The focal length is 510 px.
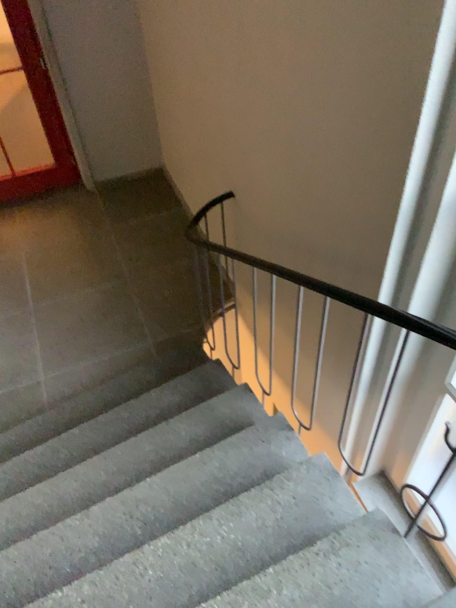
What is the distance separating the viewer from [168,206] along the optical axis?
4.52 m

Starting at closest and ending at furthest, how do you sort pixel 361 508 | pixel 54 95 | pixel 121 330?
pixel 361 508
pixel 121 330
pixel 54 95

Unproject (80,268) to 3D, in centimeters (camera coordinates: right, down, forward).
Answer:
(-115, -23, 402)

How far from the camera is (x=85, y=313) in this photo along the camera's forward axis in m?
3.67

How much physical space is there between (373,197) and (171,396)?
168 cm

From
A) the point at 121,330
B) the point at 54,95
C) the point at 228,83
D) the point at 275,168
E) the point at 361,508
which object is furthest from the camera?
the point at 54,95

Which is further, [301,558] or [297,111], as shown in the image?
[297,111]

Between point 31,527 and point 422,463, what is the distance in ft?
6.12

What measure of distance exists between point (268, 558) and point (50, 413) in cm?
171

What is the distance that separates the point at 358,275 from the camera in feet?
6.03

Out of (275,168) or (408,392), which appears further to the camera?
(275,168)

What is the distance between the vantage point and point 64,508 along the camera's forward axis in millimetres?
2199

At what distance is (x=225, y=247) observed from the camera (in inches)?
119

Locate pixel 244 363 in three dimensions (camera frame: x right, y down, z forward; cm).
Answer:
(9, 34, 265)

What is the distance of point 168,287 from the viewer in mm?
3791

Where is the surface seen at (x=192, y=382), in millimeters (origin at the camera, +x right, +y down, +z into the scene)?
(-198, 485, 2908)

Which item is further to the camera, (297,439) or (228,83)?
(228,83)

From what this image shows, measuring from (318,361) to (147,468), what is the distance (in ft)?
3.07

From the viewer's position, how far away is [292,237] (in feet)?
7.70

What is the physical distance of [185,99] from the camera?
347 centimetres

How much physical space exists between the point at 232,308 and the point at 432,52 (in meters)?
1.52

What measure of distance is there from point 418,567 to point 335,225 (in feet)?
3.83

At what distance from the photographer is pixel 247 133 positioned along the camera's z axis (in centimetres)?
249
